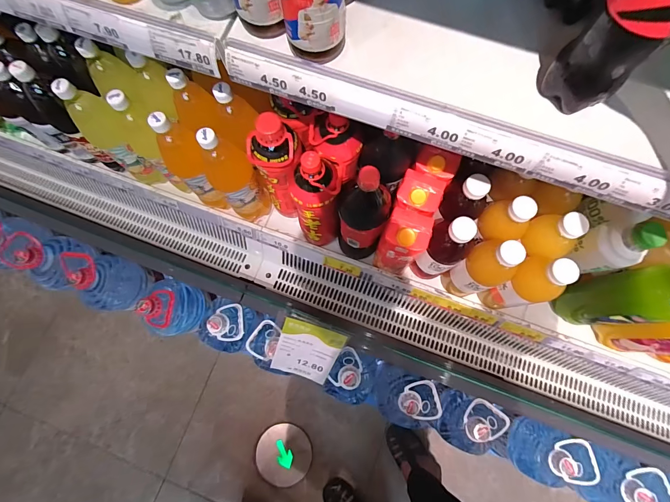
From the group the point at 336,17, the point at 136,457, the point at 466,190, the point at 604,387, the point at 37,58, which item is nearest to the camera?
the point at 336,17

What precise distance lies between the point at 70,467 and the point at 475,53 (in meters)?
1.50

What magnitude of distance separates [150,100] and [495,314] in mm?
805

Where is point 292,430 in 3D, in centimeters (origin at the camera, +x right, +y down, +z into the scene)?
(-13.3, 56.7, 102.0)

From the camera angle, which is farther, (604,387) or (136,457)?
(136,457)

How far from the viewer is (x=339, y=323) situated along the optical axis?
81.0 centimetres

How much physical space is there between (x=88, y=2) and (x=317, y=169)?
0.35m

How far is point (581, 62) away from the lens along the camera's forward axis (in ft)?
1.02

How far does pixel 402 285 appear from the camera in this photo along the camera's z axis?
0.73 m

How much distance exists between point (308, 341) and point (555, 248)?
517mm

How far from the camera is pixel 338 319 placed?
2.659ft

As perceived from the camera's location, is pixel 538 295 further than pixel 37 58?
No

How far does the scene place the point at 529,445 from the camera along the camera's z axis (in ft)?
2.72

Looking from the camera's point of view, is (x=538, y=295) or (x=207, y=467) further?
(x=207, y=467)

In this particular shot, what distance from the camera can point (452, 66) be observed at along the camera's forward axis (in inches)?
15.29

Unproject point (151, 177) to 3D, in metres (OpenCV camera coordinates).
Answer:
(-0.423, -0.168, 0.743)

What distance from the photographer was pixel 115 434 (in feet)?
3.37

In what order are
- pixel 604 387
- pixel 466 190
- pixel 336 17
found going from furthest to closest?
pixel 604 387 > pixel 466 190 > pixel 336 17

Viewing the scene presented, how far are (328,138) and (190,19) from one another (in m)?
0.23

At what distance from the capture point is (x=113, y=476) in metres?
0.99

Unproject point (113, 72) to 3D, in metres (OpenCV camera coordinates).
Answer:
(-0.392, -0.316, 0.573)

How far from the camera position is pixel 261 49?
387 millimetres

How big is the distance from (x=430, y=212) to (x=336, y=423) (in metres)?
0.78
